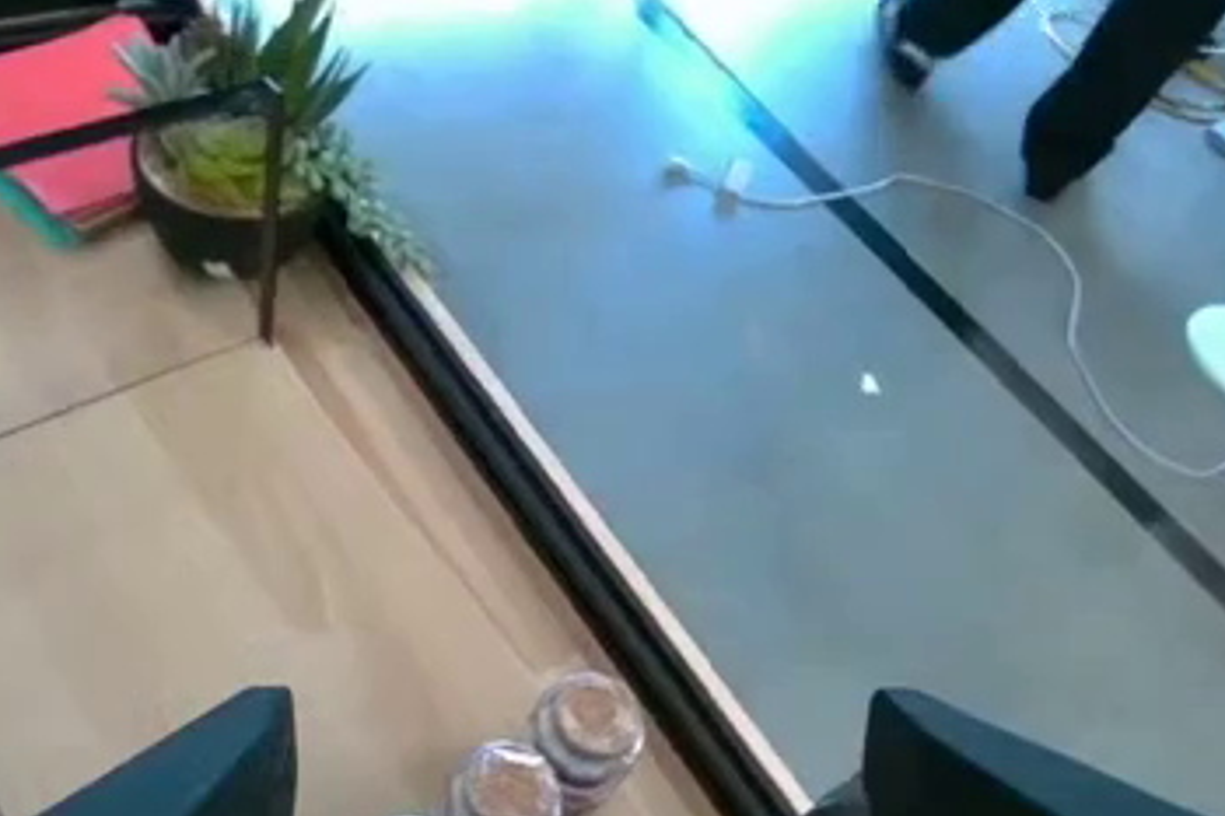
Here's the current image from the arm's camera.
### When handing tools across in bottom-to-top image order, which of the jar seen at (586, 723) or the potted plant passes over last? Return JSON.
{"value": "the potted plant"}

### To carry something from the jar over to the potted plant, which direction in the camera image does the arm travel, left or right? Return JSON.
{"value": "left"}

### Sorting by position in the frame with the lowest in the image listed first, which of the jar or the potted plant comes first? Return JSON.
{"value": "the jar"}

### Wedging a spacer between the potted plant and the jar, should it be placed just left or right of the potted plant in the image? Return JSON.
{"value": "right"}

